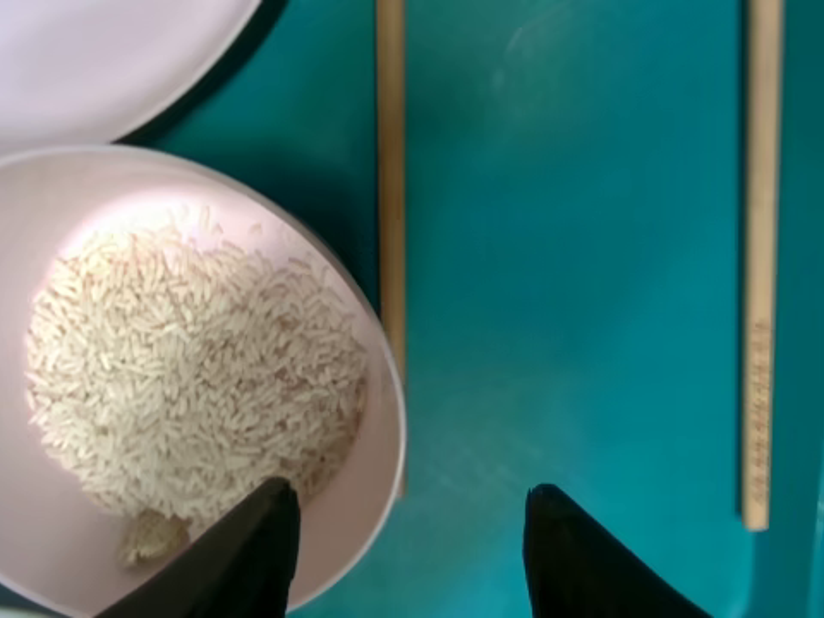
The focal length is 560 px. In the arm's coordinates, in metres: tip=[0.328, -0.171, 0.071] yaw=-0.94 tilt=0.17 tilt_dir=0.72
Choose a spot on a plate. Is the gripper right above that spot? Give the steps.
Plate: at (2, 78)
Going straight down, the gripper lands at: (411, 424)
Gap right in the image ~ -0.108 m
Gap up in the image ~ 0.075 m
Image right, in the arm's axes = (cos(yaw), sin(yaw)) = (cos(-0.94), sin(-0.94)) = (0.590, -0.808)
Image up, in the arm's axes = (-sin(yaw), cos(yaw)) = (0.808, 0.590)
Move = gap right * image right + gap up * image up = -0.108 * (0.590, -0.808) + 0.075 * (0.808, 0.590) = (-0.003, 0.132) m
New position = tip + move = (0.328, -0.171) + (-0.003, 0.132) = (0.325, -0.039) m
Distance to move = sqrt((-0.003)**2 + 0.132**2) = 0.132 m
Lined up (within 0.02 m)? 0.132 >= 0.02, so no
